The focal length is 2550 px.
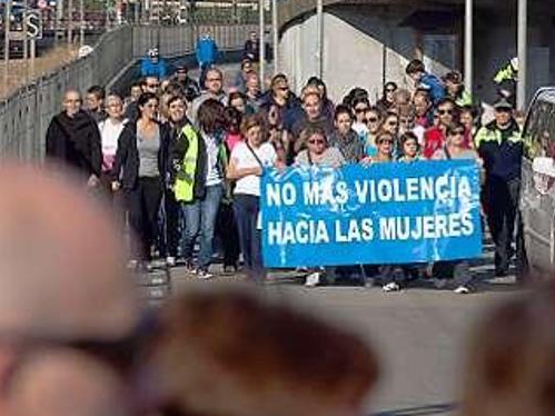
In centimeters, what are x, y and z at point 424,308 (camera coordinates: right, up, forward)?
(120, -82, 2082)

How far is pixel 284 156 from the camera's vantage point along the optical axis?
2309cm

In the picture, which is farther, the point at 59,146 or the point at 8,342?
the point at 59,146

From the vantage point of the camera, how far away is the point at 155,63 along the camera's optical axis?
62852mm

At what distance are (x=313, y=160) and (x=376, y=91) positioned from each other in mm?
42272

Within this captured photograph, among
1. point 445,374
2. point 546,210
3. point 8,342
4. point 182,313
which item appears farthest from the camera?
point 546,210

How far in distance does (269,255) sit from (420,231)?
1.33m

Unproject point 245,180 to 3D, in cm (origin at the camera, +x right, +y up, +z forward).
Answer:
(-29, 24, 2278)

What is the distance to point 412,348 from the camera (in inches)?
712

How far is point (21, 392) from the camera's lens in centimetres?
248

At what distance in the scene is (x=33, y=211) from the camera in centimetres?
250

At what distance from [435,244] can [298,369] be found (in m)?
19.2

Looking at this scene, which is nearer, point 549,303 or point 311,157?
point 549,303

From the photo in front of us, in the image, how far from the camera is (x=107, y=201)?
3135mm

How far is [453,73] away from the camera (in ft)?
115

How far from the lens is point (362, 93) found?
93.8 ft

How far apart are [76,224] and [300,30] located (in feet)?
233

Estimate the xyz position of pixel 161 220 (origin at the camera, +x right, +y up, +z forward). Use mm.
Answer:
(-1110, -123, 24447)

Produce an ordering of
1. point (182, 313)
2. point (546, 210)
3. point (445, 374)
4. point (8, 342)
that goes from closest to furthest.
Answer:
point (8, 342)
point (182, 313)
point (445, 374)
point (546, 210)

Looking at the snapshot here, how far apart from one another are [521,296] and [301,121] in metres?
21.7

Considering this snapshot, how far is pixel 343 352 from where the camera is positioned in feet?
9.65

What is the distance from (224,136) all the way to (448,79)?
10508 millimetres
